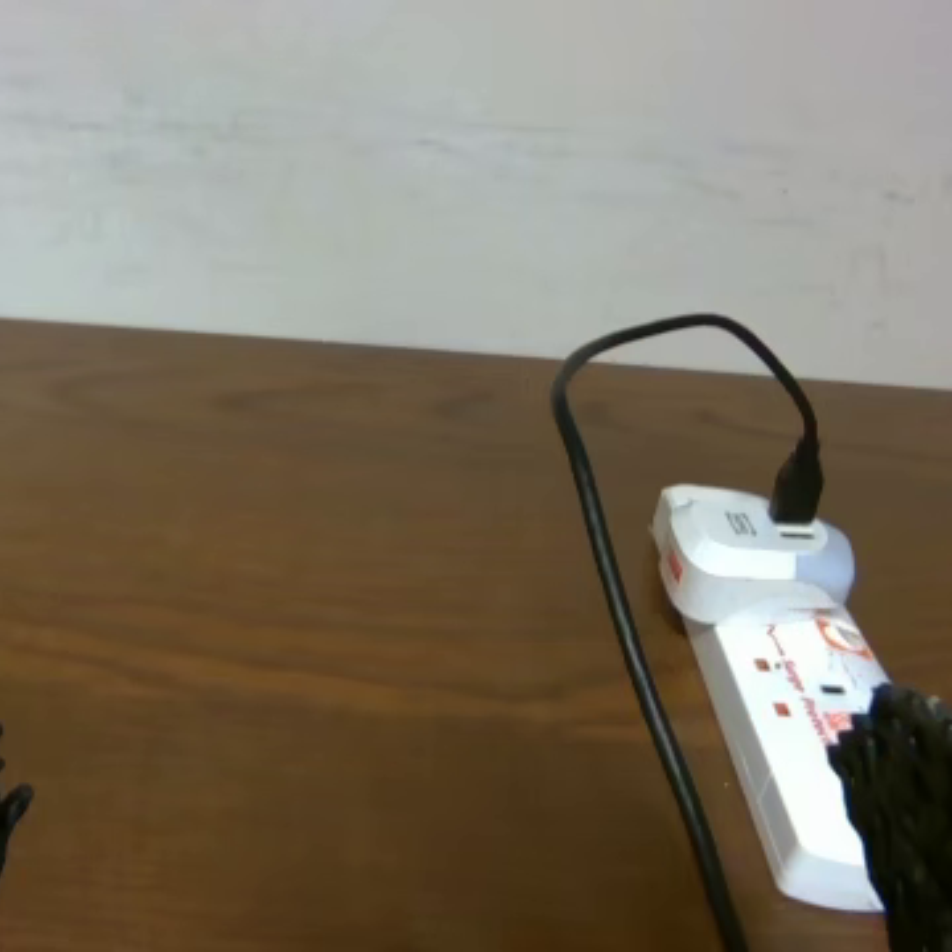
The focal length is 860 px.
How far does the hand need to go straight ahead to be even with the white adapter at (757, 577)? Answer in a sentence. The remaining forward travel before the fingers are even with the white adapter is 21.2 centimeters.
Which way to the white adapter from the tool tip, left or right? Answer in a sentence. Relative to the end effector, the white adapter falls on the right.
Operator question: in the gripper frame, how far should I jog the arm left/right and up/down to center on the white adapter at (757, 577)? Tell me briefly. Move the gripper 13.6 centimeters right and 10.2 centimeters down.
